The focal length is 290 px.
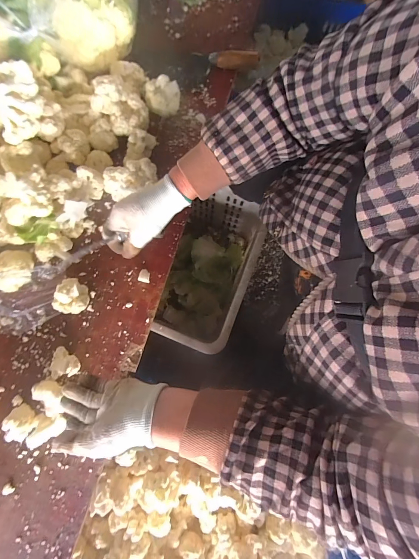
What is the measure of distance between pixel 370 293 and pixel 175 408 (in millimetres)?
236

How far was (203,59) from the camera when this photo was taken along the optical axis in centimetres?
57.2

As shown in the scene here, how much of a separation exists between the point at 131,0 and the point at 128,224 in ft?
1.596

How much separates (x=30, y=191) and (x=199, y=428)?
1.300 ft

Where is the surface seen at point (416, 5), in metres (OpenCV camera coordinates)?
(0.146, -0.196, 0.197)

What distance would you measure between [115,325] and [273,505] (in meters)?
0.317

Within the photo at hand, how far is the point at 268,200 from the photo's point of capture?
0.393m

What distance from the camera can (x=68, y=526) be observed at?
0.422 metres

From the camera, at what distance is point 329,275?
0.291m

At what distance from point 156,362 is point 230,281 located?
1.025 feet

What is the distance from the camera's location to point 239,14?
0.639 meters

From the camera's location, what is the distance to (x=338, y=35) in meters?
0.263

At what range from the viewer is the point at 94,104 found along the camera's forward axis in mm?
475

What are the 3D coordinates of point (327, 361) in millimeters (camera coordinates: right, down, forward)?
(110, 74, 286)

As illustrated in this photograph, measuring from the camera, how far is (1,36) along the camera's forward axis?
15.64 inches

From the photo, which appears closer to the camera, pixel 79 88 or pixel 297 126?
pixel 297 126

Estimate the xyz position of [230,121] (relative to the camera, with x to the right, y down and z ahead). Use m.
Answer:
(0.024, -0.195, 0.334)

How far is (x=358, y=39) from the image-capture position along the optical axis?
241mm

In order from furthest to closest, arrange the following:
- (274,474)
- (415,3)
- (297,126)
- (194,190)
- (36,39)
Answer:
(36,39) > (194,190) > (297,126) > (274,474) > (415,3)

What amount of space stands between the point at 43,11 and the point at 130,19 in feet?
0.506

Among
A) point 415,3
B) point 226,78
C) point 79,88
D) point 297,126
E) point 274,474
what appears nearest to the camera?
point 415,3

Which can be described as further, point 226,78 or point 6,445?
point 226,78

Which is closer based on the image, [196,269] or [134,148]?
[134,148]
